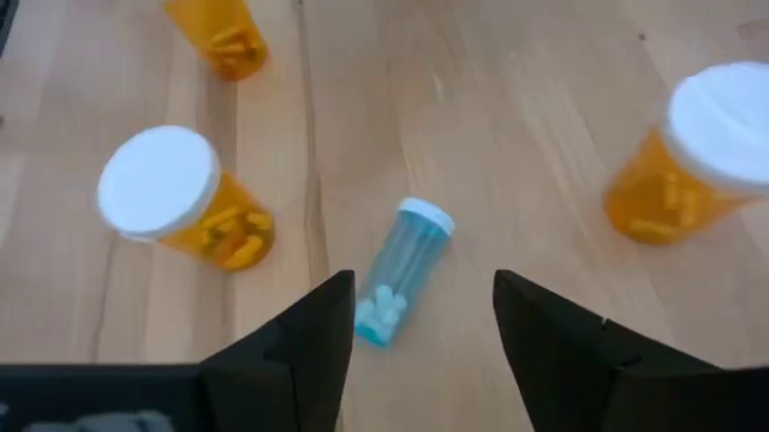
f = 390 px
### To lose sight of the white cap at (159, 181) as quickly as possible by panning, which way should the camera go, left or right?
right

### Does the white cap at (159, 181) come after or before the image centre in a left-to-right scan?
before

